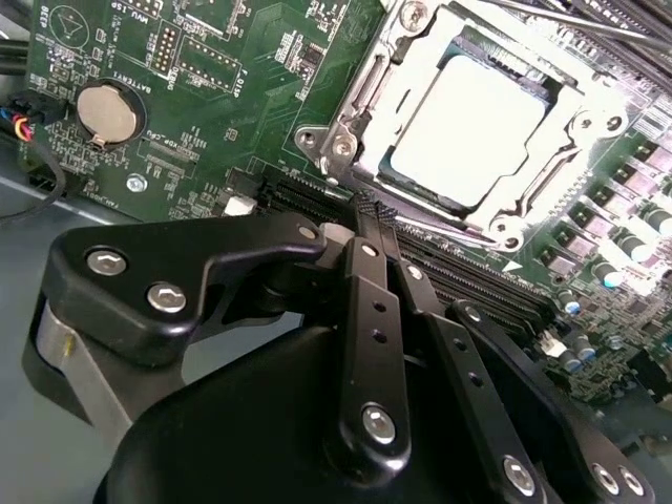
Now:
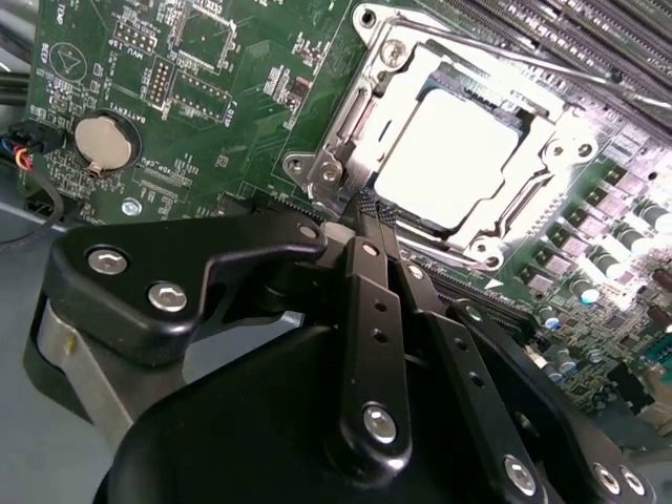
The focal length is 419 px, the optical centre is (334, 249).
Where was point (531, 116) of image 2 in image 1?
[559, 85]
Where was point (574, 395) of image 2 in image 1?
[592, 383]
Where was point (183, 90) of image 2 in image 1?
[190, 58]
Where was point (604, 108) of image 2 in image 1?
[637, 78]
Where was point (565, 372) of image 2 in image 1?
[584, 359]
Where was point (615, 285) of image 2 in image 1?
[640, 268]
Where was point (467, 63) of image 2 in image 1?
[492, 27]
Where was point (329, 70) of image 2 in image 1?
[344, 36]
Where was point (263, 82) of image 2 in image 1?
[274, 49]
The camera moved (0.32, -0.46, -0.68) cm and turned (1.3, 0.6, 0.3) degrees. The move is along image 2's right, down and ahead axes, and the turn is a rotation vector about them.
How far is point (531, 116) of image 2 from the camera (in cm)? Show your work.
In image 1: (559, 85)
Lens distortion: small
With the camera's turn undone = (559, 85) rotated by (-1.3, -0.6, -0.3) degrees = (551, 96)
Parallax in x = 551 - 531 = 20 px
Pixels from centre = 551 - 334 = 217 px
Depth = (focal length * move right - pixels from centre * move ahead) / parallax = (419 * 0.32 - 217 * (-0.68)) / 20 = (134.08 - (-147.56)) / 20 = 281.64 / 20 = 14.1 cm
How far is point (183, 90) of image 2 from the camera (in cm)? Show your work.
In image 1: (190, 58)
Lens distortion: small
With the camera's turn undone = (190, 58) rotated by (-1.3, -0.6, -0.3) degrees = (186, 69)
Parallax in y = 69 - 90 = -21 px
Pixels from centre = 69 - 249 = -180 px
Depth = (focal length * move down - pixels from centre * move ahead) / parallax = (419 * (-0.46) - (-180) * (-0.68)) / (-21) = (-192.74 - 122.4) / (-21) = -315.14 / (-21) = 15.0 cm
